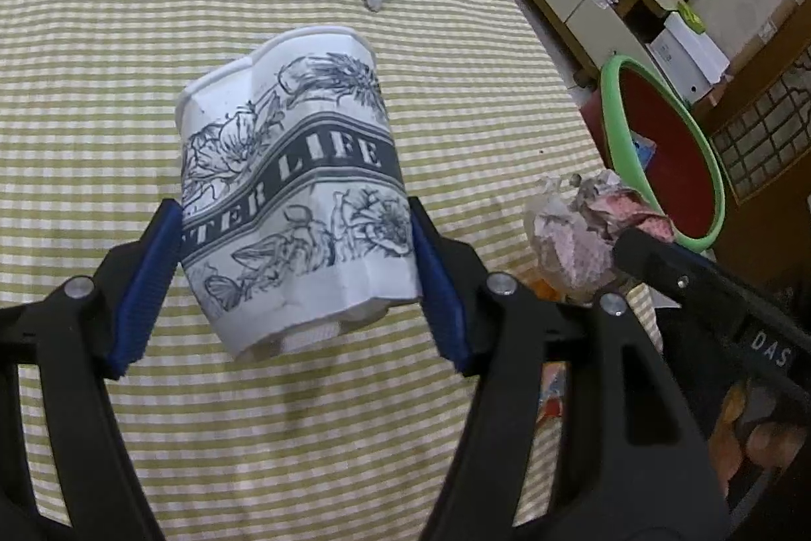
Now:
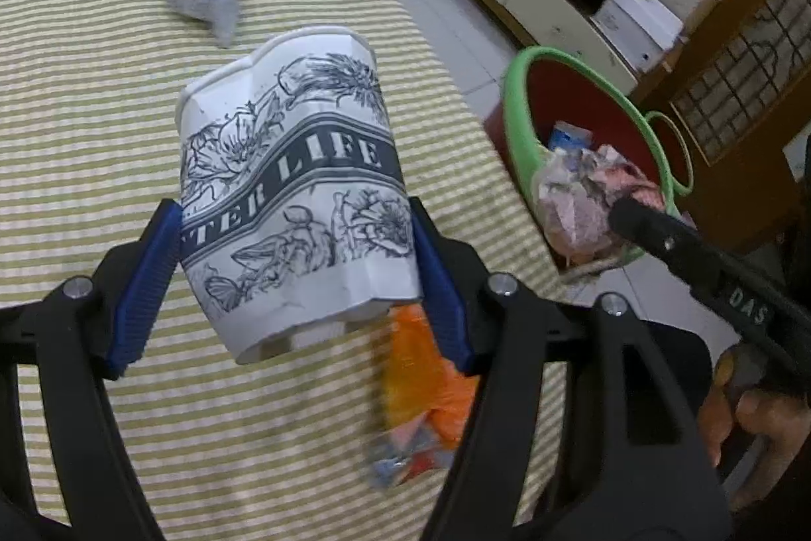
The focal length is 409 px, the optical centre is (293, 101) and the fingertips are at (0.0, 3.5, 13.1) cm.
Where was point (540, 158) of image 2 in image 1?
[632, 159]
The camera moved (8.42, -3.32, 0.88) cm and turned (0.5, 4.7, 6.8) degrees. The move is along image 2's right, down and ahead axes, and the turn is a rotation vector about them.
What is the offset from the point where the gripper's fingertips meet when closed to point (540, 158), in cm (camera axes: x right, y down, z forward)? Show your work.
In image 1: (632, 159)
Lens distortion: too large to triangulate
Depth by eye ≈ 27.8 cm
Right of the camera ≈ 19.5 cm
Down from the camera ≈ 4.5 cm
From the fingertips = (right, down, depth) - fingertips = (19.5, 4.5, 27.8) - (0.0, 3.5, 13.1) = (19.5, 1.0, 14.7) cm
Between the fingers? no
